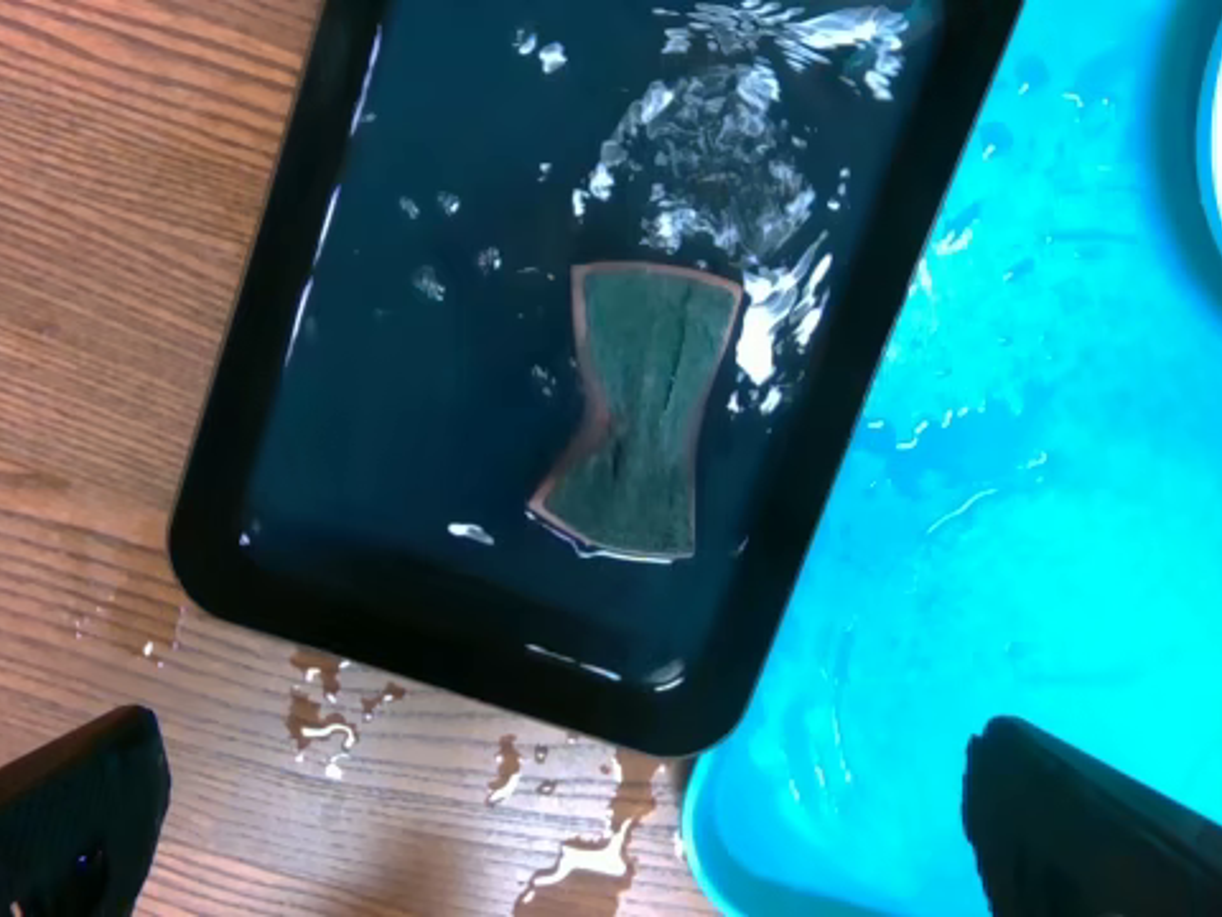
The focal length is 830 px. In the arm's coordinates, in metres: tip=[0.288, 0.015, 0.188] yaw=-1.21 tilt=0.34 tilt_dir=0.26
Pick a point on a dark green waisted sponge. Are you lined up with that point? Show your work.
Dark green waisted sponge: at (653, 309)
Where the gripper would land: (549, 501)
Error right in the image ≈ 0.031 m
Error up in the image ≈ 0.060 m
Image right, in the arm's axes = (cos(yaw), sin(yaw)) = (cos(-1.21), sin(-1.21)) = (0.353, -0.936)
Image up, in the arm's axes = (-sin(yaw), cos(yaw)) = (0.936, 0.353)
Move = error right · image right + error up · image up = 0.031 · (0.353, -0.936) + 0.060 · (0.936, 0.353) = (0.067, -0.008) m
New position = tip + move = (0.288, 0.015) + (0.067, -0.008) = (0.355, 0.007) m
Length of the move = √(0.067² + (-0.008)²) = 0.067 m
Lined up (within 0.02 m)? 0.067 ≥ 0.02, so no
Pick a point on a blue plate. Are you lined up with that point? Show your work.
Blue plate: at (1093, 569)
Where the gripper would land: (549, 501)
Error right in the image ≈ 0.196 m
Error up in the image ≈ -0.028 m
Image right, in the arm's axes = (cos(yaw), sin(yaw)) = (cos(-1.21), sin(-1.21)) = (0.353, -0.936)
Image up, in the arm's axes = (-sin(yaw), cos(yaw)) = (0.936, 0.353)
Move = error right · image right + error up · image up = 0.196 · (0.353, -0.936) + (-0.028) · (0.936, 0.353) = (0.043, -0.193) m
New position = tip + move = (0.288, 0.015) + (0.043, -0.193) = (0.331, -0.178) m
Length of the move = √(0.043² + (-0.193)²) = 0.198 m
Lined up (within 0.02 m)? 0.198 ≥ 0.02, so no
